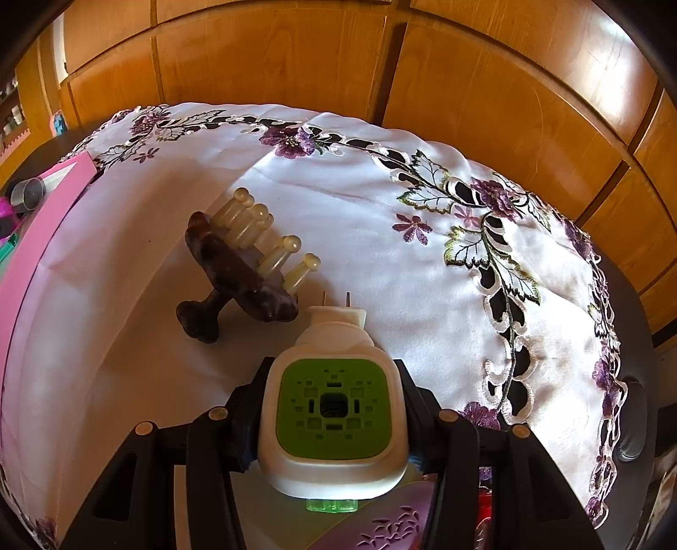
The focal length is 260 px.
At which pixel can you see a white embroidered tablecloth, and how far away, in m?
(423,275), 0.155 m

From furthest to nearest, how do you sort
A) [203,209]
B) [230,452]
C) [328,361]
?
1. [203,209]
2. [328,361]
3. [230,452]

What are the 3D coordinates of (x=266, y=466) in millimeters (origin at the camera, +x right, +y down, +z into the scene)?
(-21, 53, 66)

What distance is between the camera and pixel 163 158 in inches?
7.16

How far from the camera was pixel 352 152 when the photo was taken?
0.208 m

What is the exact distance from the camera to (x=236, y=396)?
3.36 inches

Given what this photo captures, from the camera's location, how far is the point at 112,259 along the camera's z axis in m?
0.127

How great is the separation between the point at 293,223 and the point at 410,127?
25.8 centimetres

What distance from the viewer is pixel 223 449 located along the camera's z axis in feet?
0.206

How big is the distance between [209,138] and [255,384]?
24.0 centimetres

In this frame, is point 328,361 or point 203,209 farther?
point 203,209

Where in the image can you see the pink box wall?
(38, 229)

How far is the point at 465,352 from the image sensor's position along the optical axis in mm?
133

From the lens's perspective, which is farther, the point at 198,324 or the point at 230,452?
the point at 198,324

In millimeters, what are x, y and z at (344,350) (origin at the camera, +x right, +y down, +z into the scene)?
(4, 20, 91)

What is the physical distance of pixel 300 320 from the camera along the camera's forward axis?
13.1 cm

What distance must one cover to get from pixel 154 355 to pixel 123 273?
6.3 centimetres

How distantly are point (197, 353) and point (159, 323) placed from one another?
0.030 meters

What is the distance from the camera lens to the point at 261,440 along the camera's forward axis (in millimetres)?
70
